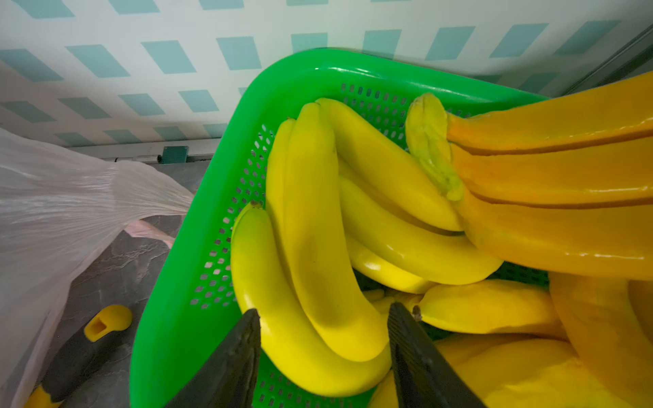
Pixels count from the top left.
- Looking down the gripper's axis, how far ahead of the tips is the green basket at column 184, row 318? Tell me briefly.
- 3 centimetres ahead.
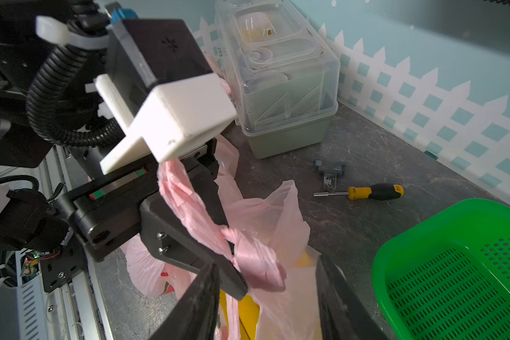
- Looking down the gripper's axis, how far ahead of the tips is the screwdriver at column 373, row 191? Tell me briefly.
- 30 centimetres ahead.
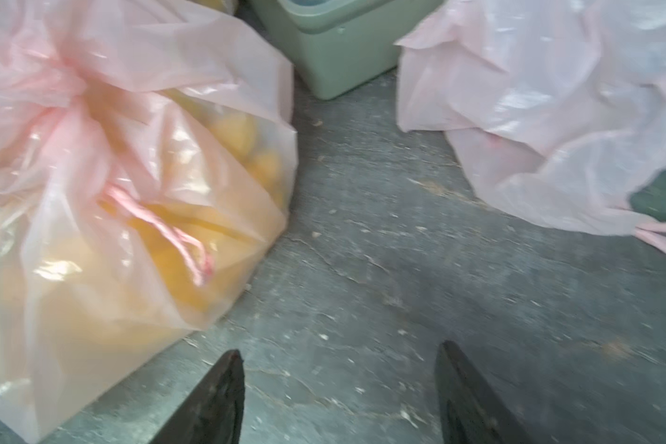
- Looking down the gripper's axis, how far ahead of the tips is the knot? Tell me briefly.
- 8 centimetres ahead.
